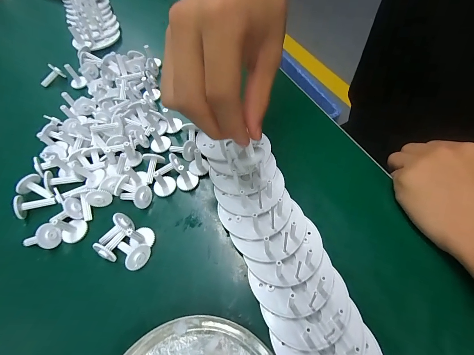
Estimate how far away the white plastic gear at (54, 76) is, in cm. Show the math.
Edges: (52, 65), (44, 87)
Real size ≈ 3.0 cm
Apparent size = √((52 − 44)² + (87 − 65)²) = 23 px
Focal length ≈ 250 px
Distance = focal length × real size ÷ apparent size = 250 × 3.0 ÷ 23 = 32.6 cm
